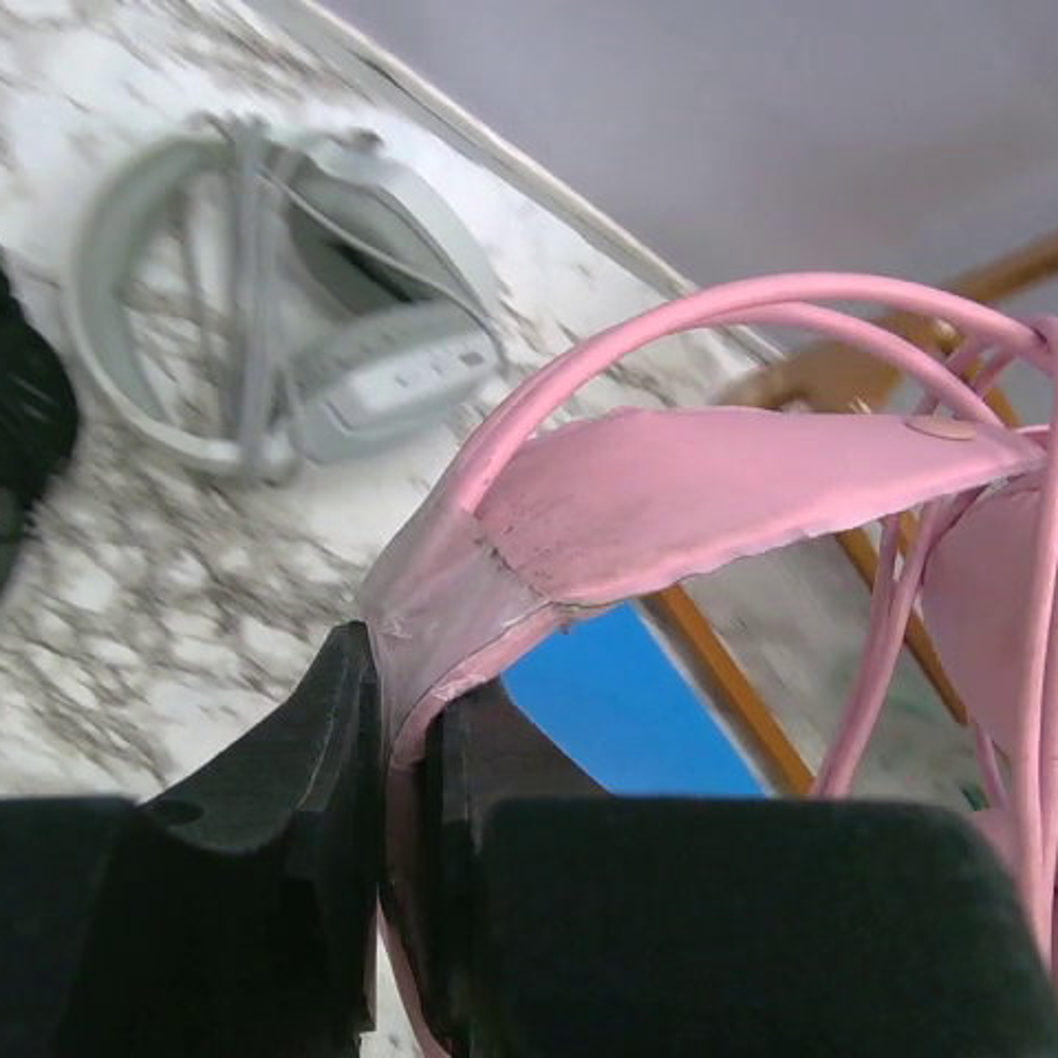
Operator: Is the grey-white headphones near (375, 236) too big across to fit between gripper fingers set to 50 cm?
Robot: nope
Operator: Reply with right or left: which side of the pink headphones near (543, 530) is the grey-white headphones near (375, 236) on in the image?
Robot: left
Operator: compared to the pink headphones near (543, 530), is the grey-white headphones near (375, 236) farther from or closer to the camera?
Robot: farther
